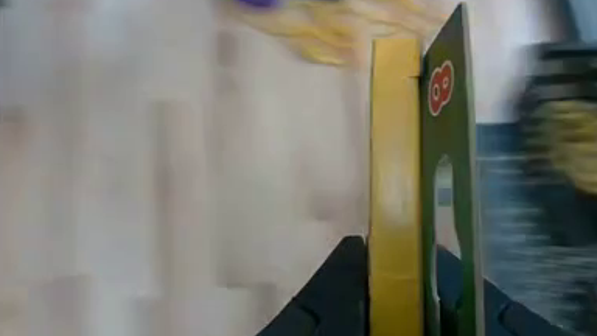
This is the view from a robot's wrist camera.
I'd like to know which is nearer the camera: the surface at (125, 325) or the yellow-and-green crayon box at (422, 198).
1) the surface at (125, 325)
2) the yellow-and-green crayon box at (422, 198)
2) the yellow-and-green crayon box at (422, 198)
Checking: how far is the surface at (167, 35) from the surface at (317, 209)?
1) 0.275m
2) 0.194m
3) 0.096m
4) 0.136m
2) 0.194m
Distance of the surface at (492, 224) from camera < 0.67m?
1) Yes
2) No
1) Yes
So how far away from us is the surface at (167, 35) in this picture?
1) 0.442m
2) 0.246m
1) 0.442m
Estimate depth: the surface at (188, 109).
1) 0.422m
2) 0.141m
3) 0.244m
1) 0.422m
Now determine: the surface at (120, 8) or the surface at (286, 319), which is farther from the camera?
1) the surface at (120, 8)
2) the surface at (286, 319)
1) the surface at (120, 8)
